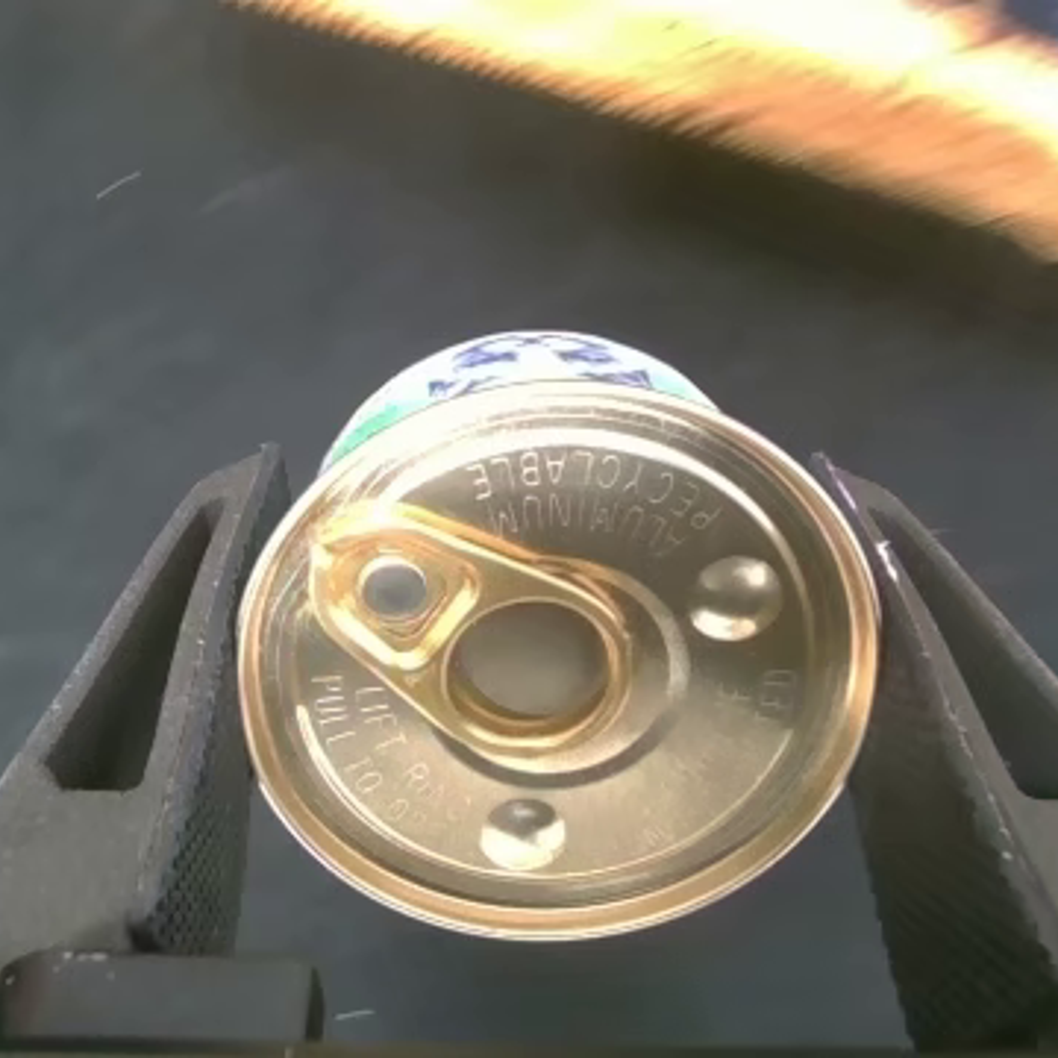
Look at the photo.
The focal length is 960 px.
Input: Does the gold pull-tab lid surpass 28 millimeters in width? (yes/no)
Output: yes
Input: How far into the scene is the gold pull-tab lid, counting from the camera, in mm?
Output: 98 millimeters
